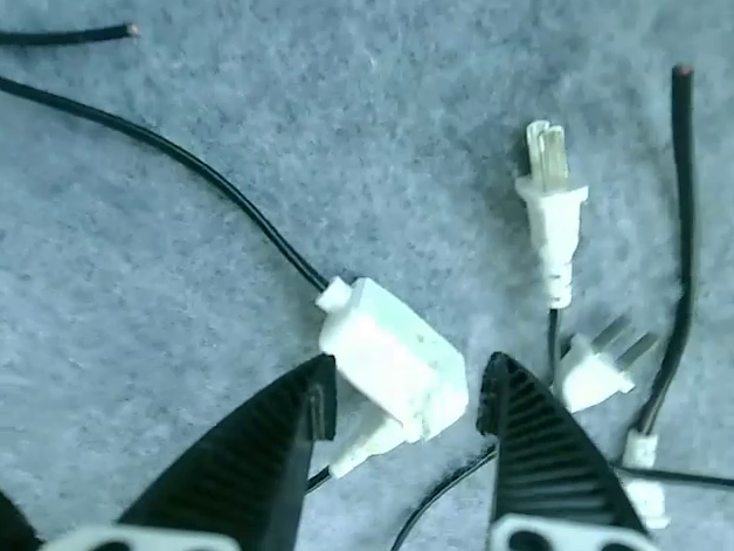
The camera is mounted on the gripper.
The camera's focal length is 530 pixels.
Which is the more faraway one, pixel (589, 332) or pixel (511, 166)?
=> pixel (589, 332)
the depth at pixel (311, 35)? (Unit: millimeters) Roughly is fine. Leave out the unit.
=> 142
Would you say pixel (212, 475) or pixel (461, 157) is farther from the camera?
=> pixel (461, 157)
Find the depth of pixel (353, 269). (Unit: millimeters) Roughly is fine. Leave out the unit.
=> 172
What is the distance between pixel (212, 475) and pixel (461, 157), measured point to point? (Unit: millimeters) Roughly is fine. Leave out the unit.
=> 109
Estimate how far from the lens pixel (569, 43) is. (Unit: millimeters) Roughly is fine. Leave out the unit.
=> 140
Taking depth into account, what's the distance between pixel (311, 35) and pixel (589, 332)? (Unit: millimeters) Roughly is fine. Leave out the unit.
=> 129
